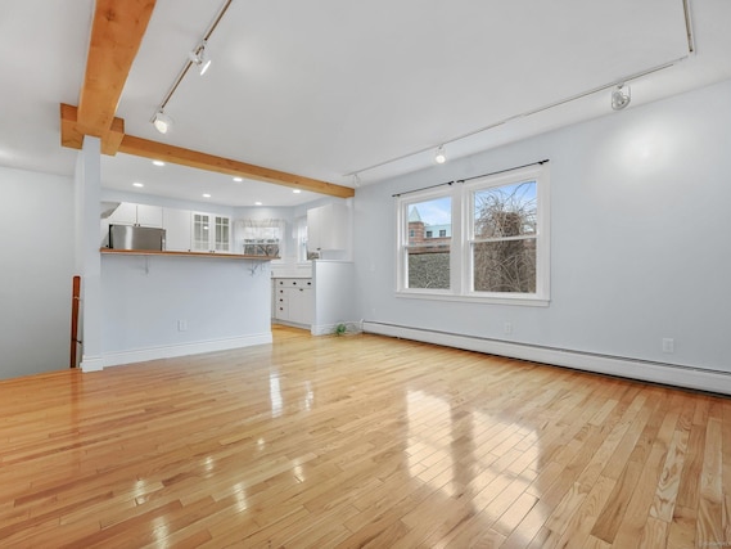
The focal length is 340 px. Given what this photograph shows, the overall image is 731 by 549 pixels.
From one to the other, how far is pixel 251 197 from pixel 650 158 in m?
5.96

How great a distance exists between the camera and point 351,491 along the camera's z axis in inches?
59.7

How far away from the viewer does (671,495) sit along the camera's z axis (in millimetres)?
1552

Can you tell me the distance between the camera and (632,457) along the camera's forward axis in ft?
6.14

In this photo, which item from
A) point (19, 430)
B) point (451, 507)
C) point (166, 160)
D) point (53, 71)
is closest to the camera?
point (451, 507)

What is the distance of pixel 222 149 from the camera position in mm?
4108

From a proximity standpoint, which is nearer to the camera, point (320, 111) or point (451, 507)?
point (451, 507)

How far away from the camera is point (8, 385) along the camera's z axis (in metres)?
2.91

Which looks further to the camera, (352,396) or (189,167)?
(189,167)

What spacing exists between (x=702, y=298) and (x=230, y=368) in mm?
4404

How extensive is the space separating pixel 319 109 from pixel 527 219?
8.79ft

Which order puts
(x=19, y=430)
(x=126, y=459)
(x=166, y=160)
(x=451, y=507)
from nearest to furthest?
(x=451, y=507) < (x=126, y=459) < (x=19, y=430) < (x=166, y=160)

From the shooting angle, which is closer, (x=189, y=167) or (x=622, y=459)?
(x=622, y=459)

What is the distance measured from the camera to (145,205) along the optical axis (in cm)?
603

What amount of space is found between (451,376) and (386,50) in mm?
2845

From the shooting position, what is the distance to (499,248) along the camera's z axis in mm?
4287

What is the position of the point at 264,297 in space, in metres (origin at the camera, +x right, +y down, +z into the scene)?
(-1.48, 0.33, 4.82)

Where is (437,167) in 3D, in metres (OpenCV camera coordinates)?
(1.02, -1.52, 4.82)

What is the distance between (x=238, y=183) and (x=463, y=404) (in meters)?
4.80

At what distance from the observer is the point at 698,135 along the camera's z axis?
2.95m

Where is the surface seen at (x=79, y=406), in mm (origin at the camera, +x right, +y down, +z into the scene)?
(-2163, 996, 2454)

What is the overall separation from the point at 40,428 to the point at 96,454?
70 centimetres

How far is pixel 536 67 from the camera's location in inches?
102
